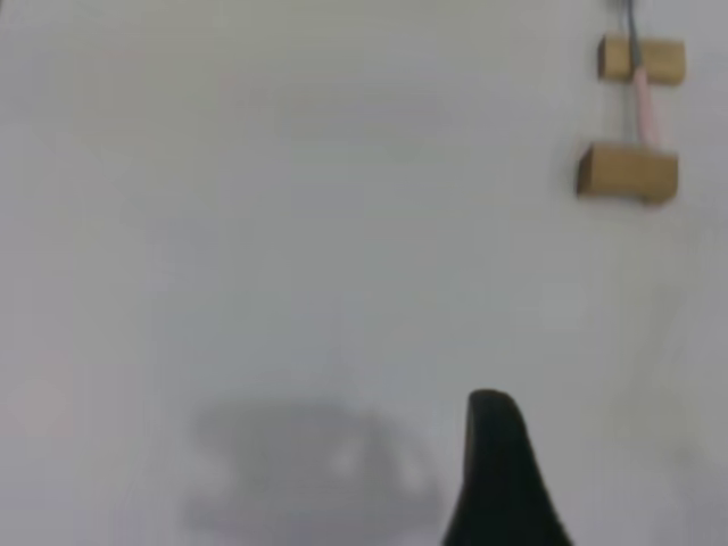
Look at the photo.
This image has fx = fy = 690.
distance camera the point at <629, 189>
~485mm
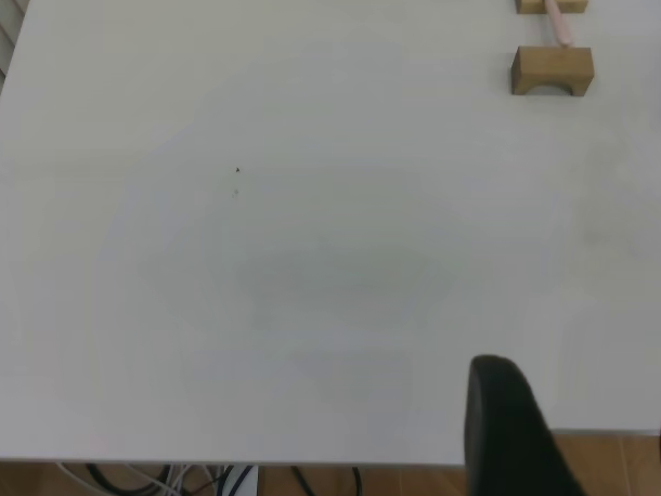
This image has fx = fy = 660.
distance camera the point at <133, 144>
~572mm
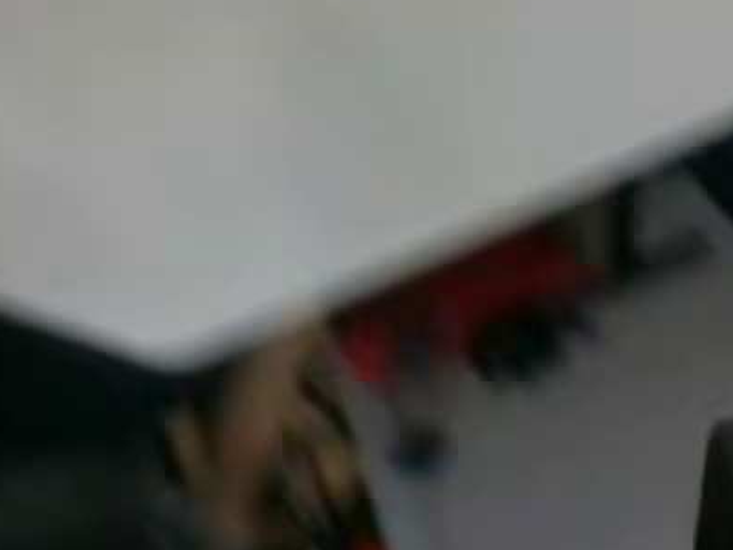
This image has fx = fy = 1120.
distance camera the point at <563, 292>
~1447mm
